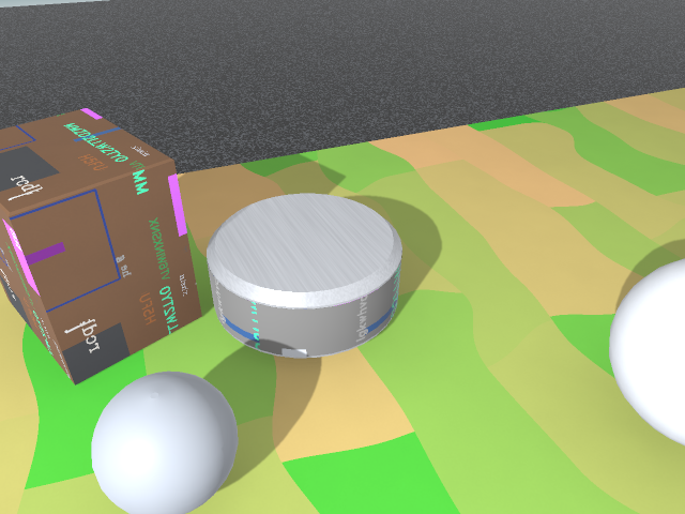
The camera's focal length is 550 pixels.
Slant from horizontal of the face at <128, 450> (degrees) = 43
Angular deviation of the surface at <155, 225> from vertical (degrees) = 0
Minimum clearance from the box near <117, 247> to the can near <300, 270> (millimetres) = 6
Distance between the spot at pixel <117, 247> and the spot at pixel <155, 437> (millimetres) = 80
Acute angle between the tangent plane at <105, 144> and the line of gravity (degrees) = 90
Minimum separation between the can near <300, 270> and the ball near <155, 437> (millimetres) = 39
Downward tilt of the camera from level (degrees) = 35
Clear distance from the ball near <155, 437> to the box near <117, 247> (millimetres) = 43
